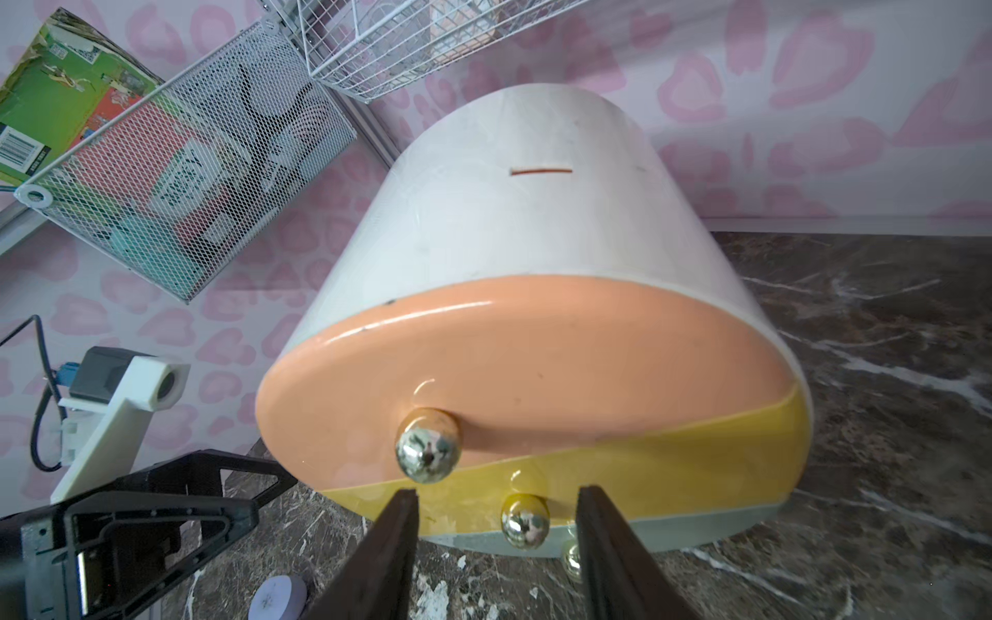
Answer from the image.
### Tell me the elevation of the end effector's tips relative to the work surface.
Around 209 mm.

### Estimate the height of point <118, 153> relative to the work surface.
Around 374 mm.

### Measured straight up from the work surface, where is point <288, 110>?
Around 301 mm.

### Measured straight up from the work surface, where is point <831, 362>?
Around 0 mm.

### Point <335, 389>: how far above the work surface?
Around 248 mm.

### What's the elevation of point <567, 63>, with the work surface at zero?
Around 178 mm.

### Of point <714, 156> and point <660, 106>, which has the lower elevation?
Point <714, 156>.

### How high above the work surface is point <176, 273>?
Around 253 mm.

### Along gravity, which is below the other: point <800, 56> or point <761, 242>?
Point <761, 242>.

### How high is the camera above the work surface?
Around 299 mm.

